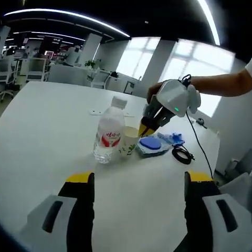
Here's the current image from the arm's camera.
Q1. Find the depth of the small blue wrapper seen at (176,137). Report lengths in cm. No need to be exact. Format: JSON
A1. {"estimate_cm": 57}

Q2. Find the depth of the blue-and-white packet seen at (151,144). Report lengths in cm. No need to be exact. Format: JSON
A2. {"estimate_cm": 44}

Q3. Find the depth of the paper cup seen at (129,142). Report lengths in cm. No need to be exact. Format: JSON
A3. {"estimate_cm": 30}

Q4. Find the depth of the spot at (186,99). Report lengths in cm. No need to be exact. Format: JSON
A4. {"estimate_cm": 20}

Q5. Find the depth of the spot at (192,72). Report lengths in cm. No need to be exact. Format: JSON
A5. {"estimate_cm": 215}

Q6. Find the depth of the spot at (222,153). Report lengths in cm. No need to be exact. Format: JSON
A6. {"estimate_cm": 166}

